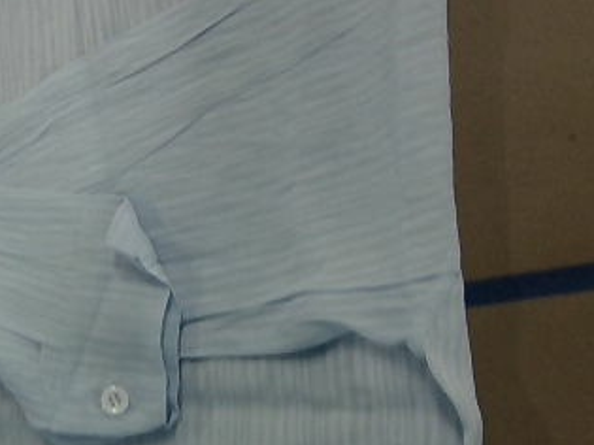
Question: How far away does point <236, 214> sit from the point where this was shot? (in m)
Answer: 0.372 m

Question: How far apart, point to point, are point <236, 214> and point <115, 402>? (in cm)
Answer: 9.9 cm

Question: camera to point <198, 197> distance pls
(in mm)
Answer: 379 mm

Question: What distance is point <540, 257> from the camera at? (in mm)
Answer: 338 mm

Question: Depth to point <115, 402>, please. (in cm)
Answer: 37.5 cm

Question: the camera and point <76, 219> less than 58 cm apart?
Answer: yep

